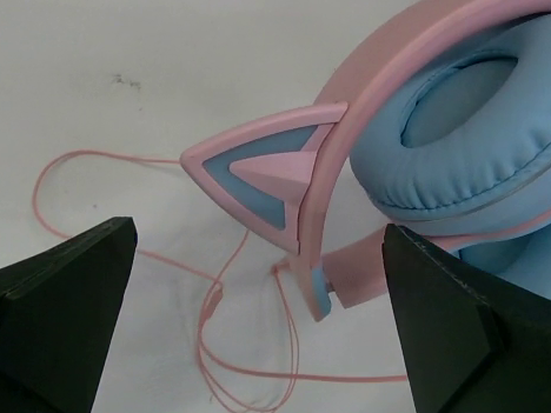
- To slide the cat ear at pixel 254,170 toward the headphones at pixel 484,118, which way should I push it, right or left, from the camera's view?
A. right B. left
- A
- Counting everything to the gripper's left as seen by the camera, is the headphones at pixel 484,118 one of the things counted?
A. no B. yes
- A
